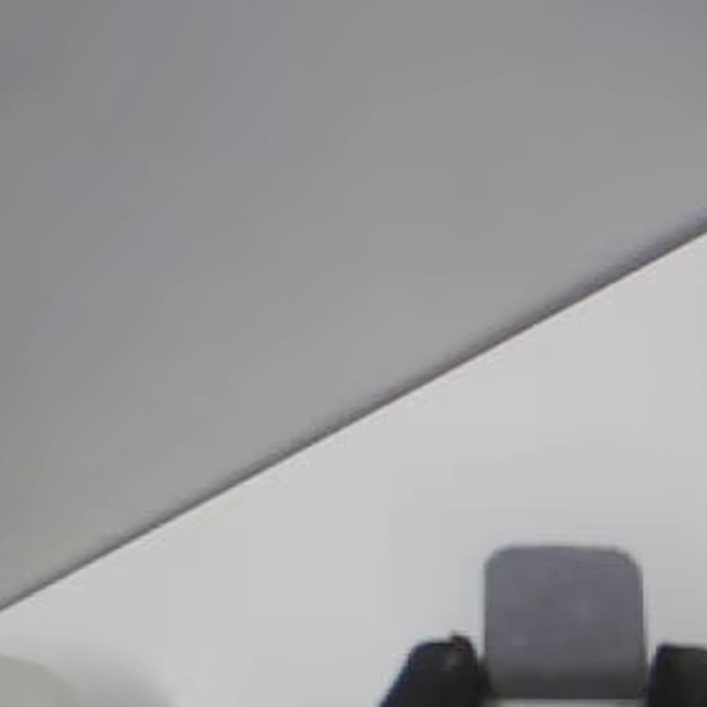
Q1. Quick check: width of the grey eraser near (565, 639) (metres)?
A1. Around 0.015m, I'd say.

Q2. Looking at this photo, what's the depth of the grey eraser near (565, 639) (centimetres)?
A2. Estimated at 11.5cm.

